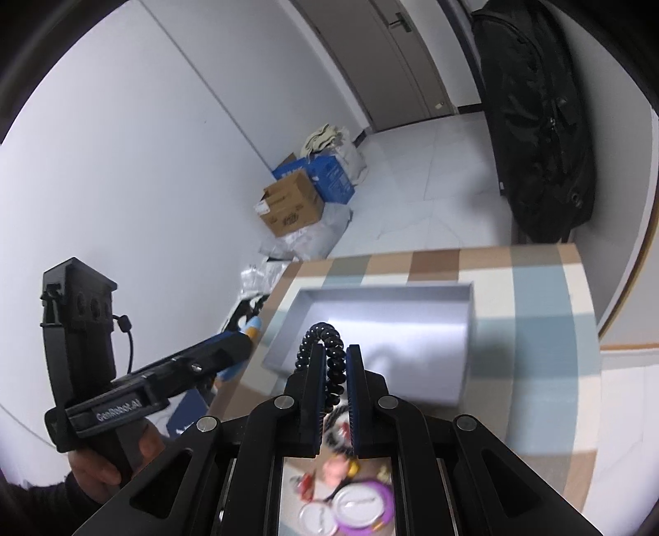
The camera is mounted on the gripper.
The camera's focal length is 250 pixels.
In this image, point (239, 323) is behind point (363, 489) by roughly 92.6cm.
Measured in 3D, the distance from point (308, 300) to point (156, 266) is 88.2cm.
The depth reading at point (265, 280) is 112.9cm.
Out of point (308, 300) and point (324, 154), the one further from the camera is point (324, 154).
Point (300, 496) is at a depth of 17.7cm.
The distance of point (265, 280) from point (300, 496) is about 102.0cm.
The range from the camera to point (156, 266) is 83.3cm.
